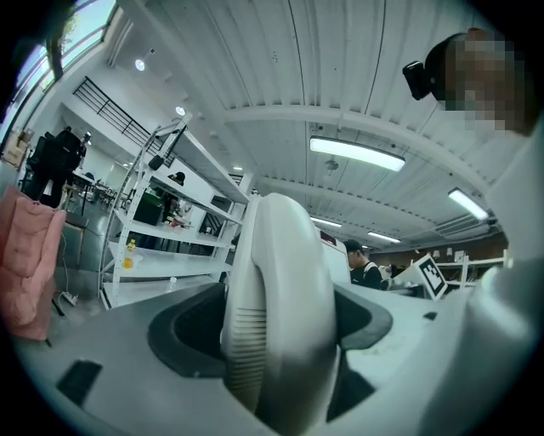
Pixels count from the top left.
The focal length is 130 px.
Operator: How far away from the viewer does the spot at (x=379, y=153) sit?
Robot: Around 1.11 metres.
Operator: Depth of the spot at (x=167, y=165) from the viewer?
Robot: Around 5.15 metres.
Operator: I'd like to know the distance between the spot at (x=379, y=153) and the spot at (x=167, y=165).
Robot: Around 8.01 metres.
